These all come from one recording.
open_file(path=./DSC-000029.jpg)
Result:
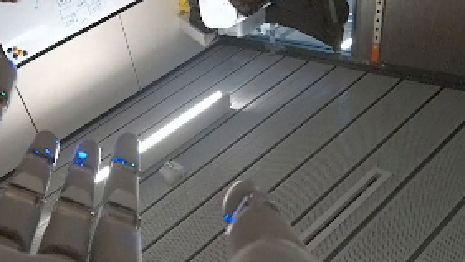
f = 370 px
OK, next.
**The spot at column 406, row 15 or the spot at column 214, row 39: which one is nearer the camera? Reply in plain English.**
Of the spot at column 406, row 15 and the spot at column 214, row 39, the lower depth value goes to the spot at column 406, row 15.

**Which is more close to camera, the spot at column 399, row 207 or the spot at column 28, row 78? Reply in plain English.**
In this photo, of the spot at column 399, row 207 and the spot at column 28, row 78, the one closer to the camera is the spot at column 399, row 207.

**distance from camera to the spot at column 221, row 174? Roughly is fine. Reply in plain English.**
The distance from the camera to the spot at column 221, row 174 comes out to 2.0 m.

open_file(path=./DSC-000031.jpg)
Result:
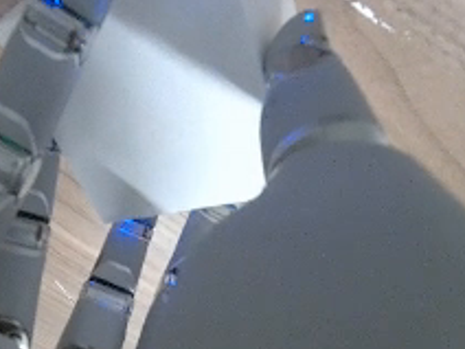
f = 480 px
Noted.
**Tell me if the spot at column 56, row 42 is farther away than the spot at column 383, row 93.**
no

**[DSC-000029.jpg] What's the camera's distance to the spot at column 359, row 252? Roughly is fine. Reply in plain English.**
The camera sees the spot at column 359, row 252 at a depth of 1.6 m.

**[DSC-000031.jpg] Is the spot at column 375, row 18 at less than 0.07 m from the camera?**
no

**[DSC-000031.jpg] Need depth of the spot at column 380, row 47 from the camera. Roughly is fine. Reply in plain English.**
In camera coordinates, the spot at column 380, row 47 has a depth of 0.2 m.

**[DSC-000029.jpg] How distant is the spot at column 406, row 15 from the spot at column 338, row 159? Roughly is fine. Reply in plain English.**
The vector from the spot at column 338, row 159 to the spot at column 406, row 15 has a length of 0.8 m.

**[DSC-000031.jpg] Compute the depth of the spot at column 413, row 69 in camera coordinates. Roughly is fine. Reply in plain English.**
From where the picture was taken, the spot at column 413, row 69 is about 0.2 m away.

